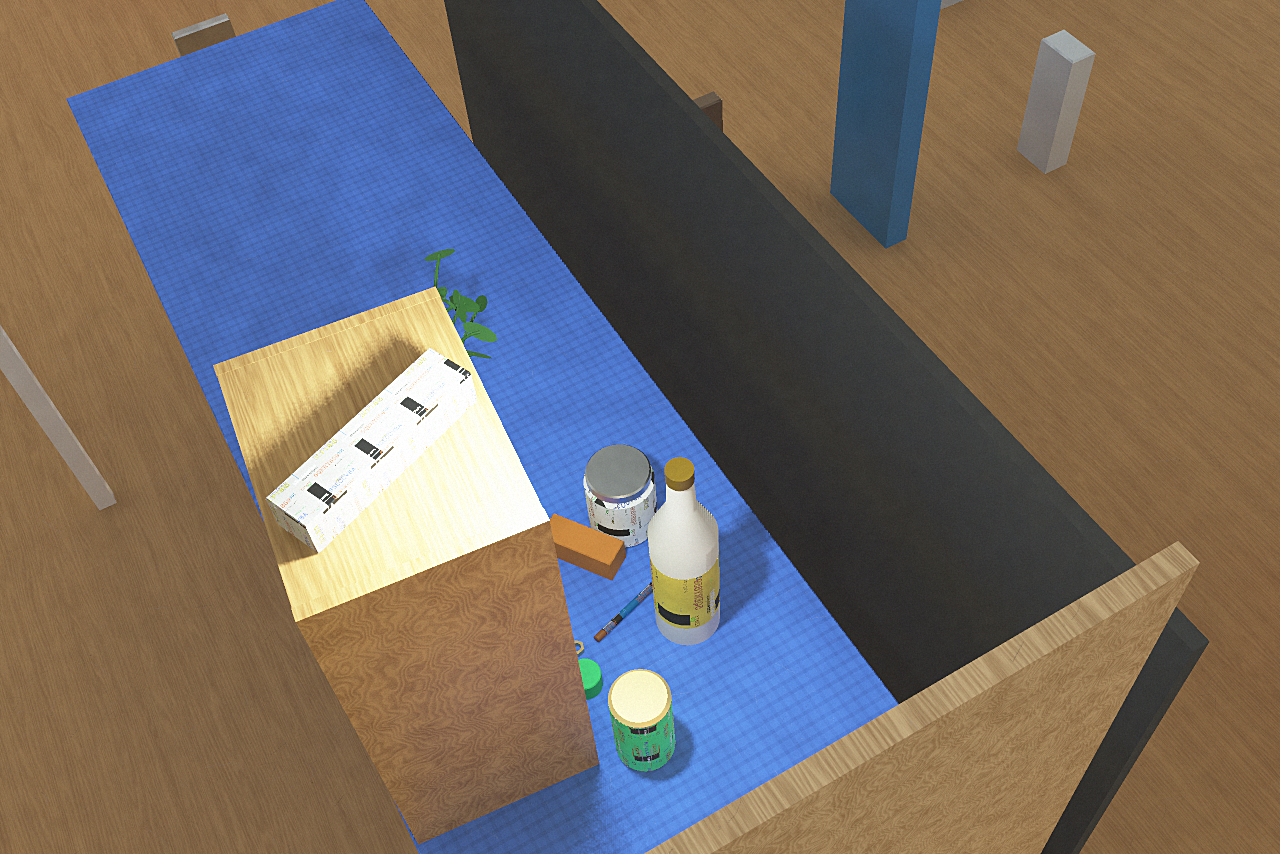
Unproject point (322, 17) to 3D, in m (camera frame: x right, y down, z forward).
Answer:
(-0.561, -0.723, 2.301)

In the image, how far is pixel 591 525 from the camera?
1.60 metres

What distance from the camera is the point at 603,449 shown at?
155.7 cm

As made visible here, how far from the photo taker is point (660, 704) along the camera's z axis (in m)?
1.34

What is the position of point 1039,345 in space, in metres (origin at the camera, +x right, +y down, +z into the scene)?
(0.903, -0.184, 2.944)

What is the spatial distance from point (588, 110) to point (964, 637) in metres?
0.97

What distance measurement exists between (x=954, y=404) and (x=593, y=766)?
1.821 ft

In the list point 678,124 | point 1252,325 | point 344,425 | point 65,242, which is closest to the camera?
point 344,425

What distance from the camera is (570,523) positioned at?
1.58m

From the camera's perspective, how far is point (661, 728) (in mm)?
1351

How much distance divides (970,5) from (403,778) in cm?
312.0

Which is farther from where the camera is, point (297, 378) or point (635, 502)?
point (635, 502)

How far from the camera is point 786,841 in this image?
0.83 metres

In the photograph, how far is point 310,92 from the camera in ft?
7.14

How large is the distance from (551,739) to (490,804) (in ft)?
0.40

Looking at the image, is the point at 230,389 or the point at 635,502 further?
the point at 635,502

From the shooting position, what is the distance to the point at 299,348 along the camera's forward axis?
3.843ft

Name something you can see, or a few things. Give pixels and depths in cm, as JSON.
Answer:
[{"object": "block", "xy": [587, 547], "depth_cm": 156.0}, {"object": "pen", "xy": [624, 613], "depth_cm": 153.6}]
